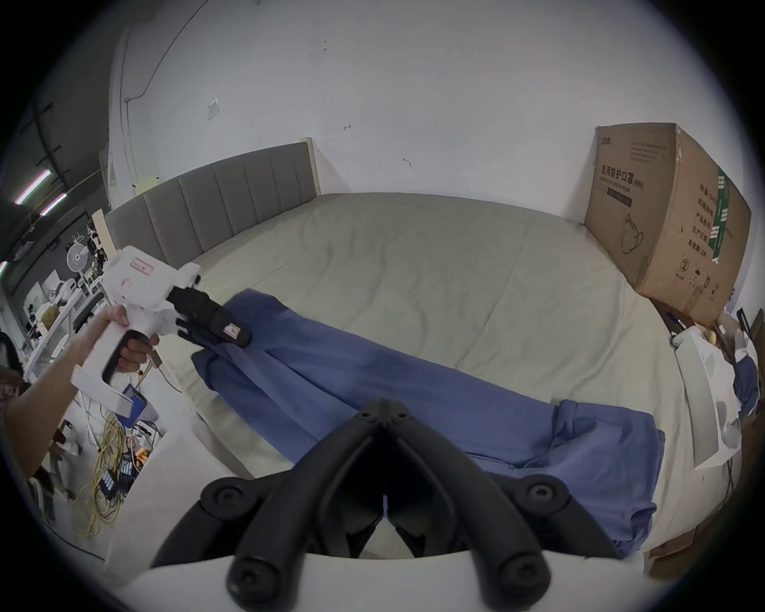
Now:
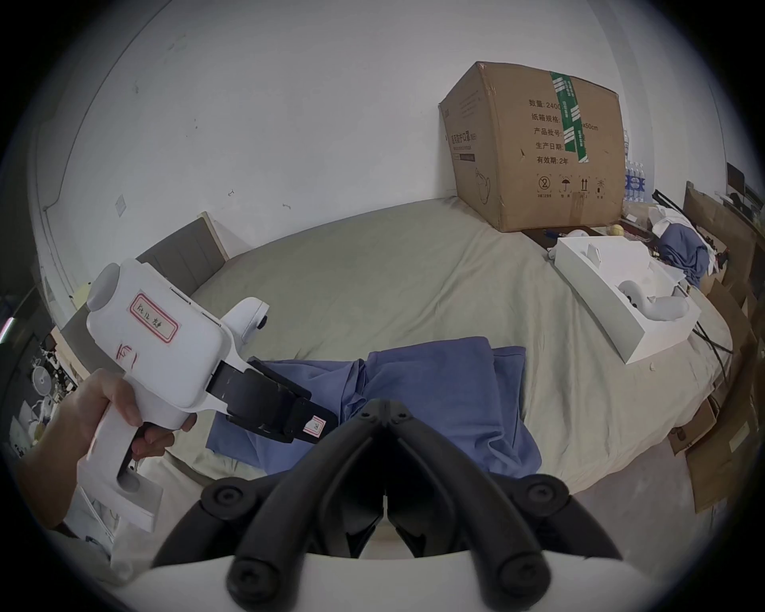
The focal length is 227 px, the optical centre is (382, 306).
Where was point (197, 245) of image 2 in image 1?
[292, 167]
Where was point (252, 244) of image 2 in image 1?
[351, 187]
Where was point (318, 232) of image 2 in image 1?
[439, 202]
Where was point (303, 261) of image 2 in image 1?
[432, 230]
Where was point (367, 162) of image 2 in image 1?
[510, 151]
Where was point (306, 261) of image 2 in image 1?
[437, 231]
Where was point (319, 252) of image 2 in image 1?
[451, 227]
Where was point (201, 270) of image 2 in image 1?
[289, 196]
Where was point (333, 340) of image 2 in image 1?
[508, 361]
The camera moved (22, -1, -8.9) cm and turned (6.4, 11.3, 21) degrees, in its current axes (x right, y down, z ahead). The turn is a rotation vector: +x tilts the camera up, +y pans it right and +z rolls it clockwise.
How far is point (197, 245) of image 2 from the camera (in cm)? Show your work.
Same point in image 1: (292, 167)
Lens distortion: too large to triangulate
Depth: about 105.7 cm
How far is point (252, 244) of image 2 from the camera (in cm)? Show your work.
Same point in image 1: (351, 187)
Lens distortion: too large to triangulate
Depth: about 129.4 cm
